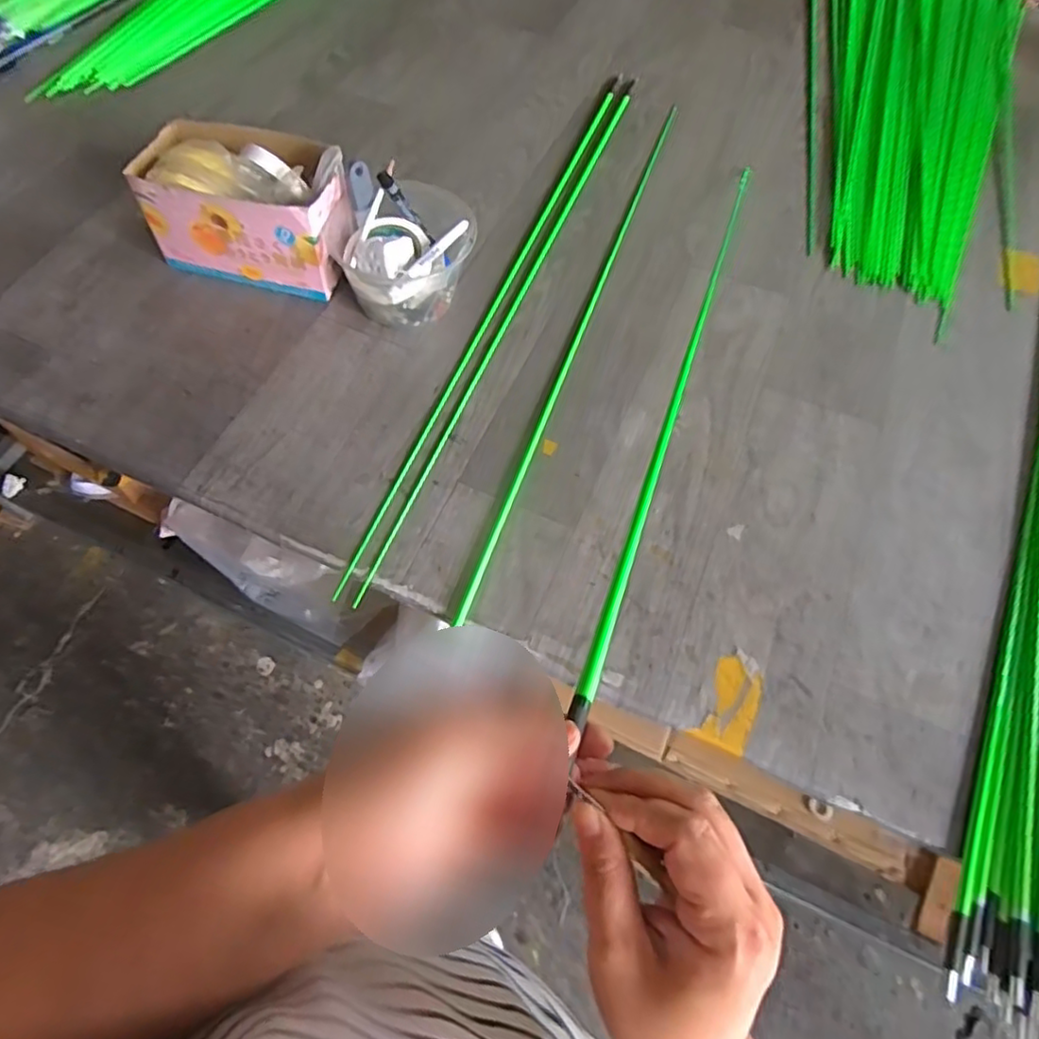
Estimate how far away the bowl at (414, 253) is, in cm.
72.5
